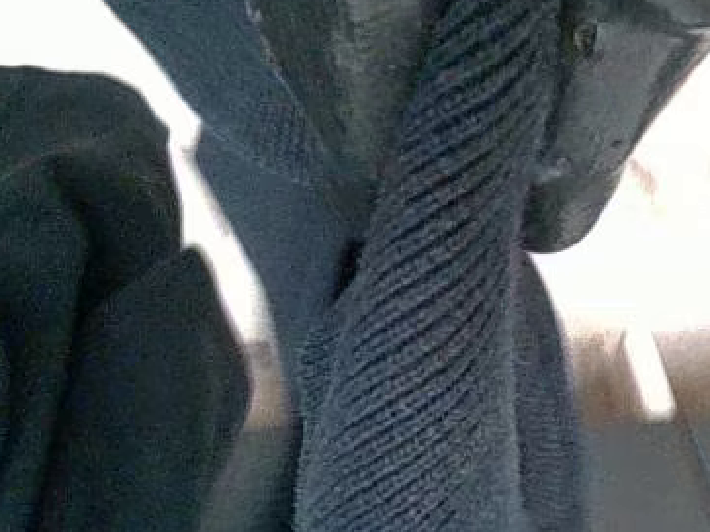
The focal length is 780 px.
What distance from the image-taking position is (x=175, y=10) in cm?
9.9

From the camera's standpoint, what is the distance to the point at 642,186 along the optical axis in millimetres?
971

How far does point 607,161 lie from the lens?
0.070 m

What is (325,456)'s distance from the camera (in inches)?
2.49

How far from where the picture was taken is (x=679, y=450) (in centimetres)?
85.1

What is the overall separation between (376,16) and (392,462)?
0.109 feet

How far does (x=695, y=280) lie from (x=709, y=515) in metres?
0.404

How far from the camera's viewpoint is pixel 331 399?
0.063 metres

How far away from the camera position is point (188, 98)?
104 mm

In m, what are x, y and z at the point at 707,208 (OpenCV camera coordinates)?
(0.469, -0.077, 0.993)

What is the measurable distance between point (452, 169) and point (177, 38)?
0.187 feet

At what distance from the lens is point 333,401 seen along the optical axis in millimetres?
63

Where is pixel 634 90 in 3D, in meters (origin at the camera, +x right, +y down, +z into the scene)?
(0.023, -0.014, 0.063)

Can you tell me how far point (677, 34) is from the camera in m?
0.057

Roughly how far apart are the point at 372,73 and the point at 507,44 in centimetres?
1.1

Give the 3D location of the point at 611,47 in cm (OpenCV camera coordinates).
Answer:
(2.0, -1.7, 5.9)

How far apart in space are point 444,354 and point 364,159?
0.018 meters
